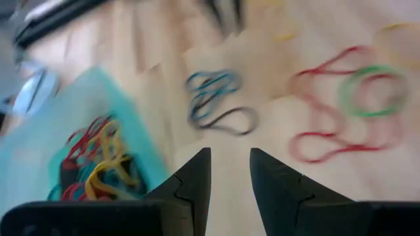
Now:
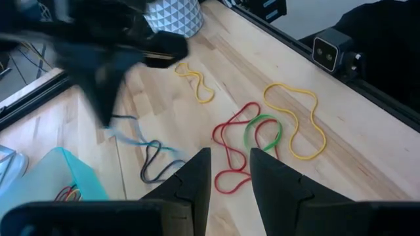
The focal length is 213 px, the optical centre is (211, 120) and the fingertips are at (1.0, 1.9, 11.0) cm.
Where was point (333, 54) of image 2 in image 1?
out of view
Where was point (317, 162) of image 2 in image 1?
out of view
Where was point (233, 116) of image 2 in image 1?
[327, 62]
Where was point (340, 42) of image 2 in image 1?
out of view
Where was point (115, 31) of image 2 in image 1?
out of view
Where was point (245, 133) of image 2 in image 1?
[344, 88]
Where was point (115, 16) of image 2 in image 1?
out of view
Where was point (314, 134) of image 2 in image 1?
out of view
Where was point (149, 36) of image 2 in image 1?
out of view
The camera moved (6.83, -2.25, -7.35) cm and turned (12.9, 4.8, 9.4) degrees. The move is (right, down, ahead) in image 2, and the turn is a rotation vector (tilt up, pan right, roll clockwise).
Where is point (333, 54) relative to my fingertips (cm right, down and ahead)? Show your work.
In image 1: out of view, so can't triangulate
Depth ≈ 28.5 cm
Right of the camera = (x - centre x) * depth / focal length = (333 - 211) * 28.5 / 213 = 16.3 cm
Down from the camera = (y - centre y) * depth / focal length = (54 - 120) * 28.5 / 213 = -8.8 cm
From the fingertips = (right, down, depth) - fingertips = (16.3, -8.8, 28.5) - (1.0, 1.9, 11.0) = (15.3, -10.7, 17.5) cm
If I closed now, would that point be between the fingertips? no
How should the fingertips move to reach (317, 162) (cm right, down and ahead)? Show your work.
In image 1: out of view, so can't triangulate
Depth ≈ 25.5 cm
Right of the camera ≈ 12.8 cm
Down from the camera ≈ 5.2 cm
From the fingertips = (right, down, depth) - fingertips = (12.8, 5.2, 25.5) - (1.0, 1.9, 11.0) = (11.8, 3.3, 14.5) cm
If I closed now, would that point be between the fingertips? no
